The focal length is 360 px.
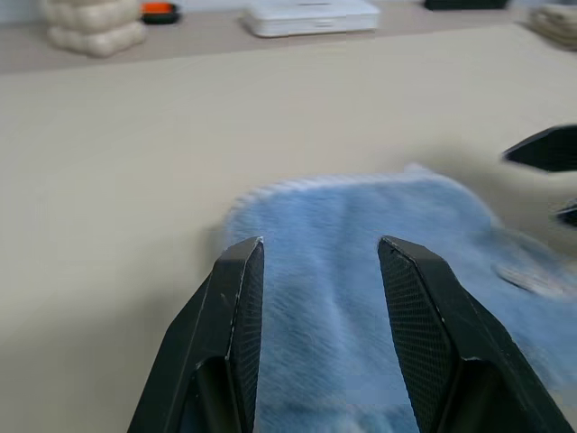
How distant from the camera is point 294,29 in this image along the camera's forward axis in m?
0.49

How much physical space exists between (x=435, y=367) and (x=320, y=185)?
0.13 m

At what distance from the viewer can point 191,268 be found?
175 mm

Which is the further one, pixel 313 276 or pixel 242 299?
pixel 313 276

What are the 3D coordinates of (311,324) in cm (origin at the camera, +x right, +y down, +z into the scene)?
(0.9, 4.1, 13.8)

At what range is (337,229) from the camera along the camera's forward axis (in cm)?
17.7

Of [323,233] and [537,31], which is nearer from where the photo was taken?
[323,233]

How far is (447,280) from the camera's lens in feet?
0.24

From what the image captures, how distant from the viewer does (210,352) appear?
6.0 cm

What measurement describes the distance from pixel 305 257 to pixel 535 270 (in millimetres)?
127

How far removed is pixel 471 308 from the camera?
2.62 inches

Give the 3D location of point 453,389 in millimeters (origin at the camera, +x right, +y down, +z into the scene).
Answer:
(29, 30, 61)

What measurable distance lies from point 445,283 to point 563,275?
16.5 cm

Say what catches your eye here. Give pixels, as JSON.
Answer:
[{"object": "towel", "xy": [361, 271]}]

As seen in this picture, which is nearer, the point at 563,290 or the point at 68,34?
the point at 563,290

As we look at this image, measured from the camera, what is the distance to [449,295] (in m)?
0.07

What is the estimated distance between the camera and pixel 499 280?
7.16 inches

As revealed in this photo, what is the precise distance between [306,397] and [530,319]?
0.12 meters
